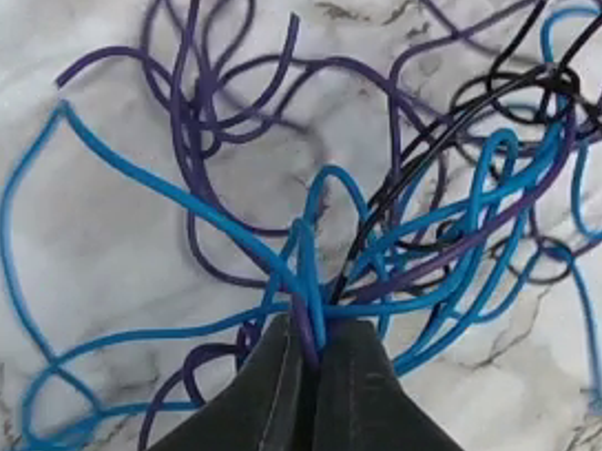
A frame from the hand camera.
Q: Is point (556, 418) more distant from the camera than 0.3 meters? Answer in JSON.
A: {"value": false}
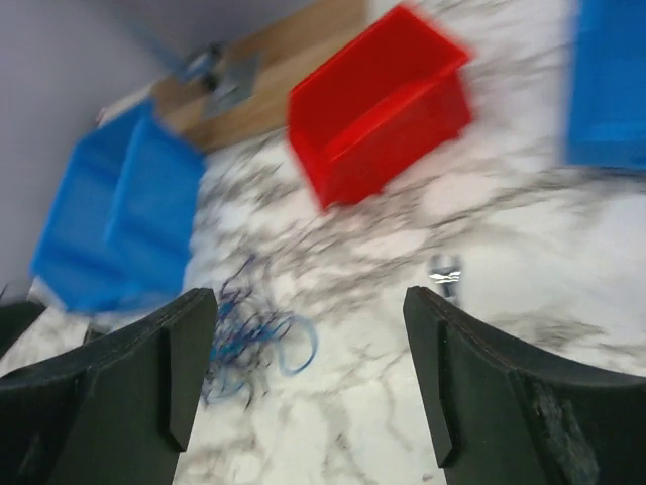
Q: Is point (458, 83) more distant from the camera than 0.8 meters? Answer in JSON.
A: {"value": false}
